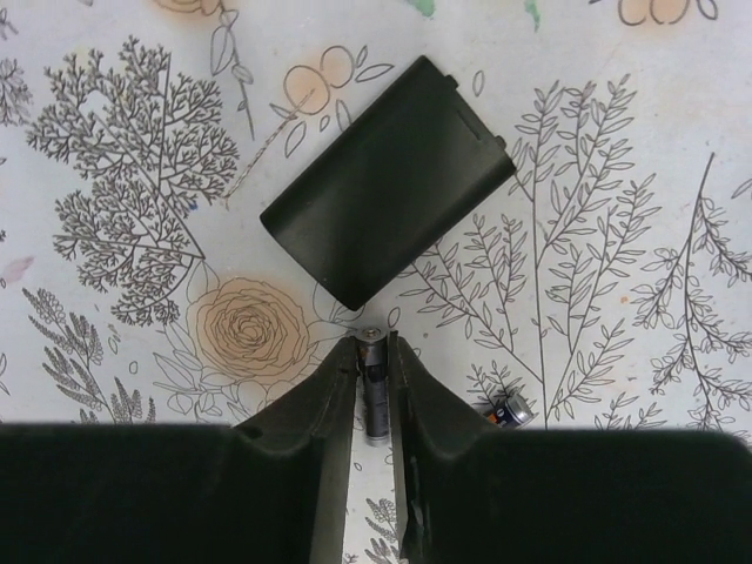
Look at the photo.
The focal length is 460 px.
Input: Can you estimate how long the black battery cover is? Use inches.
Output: around 2.4in
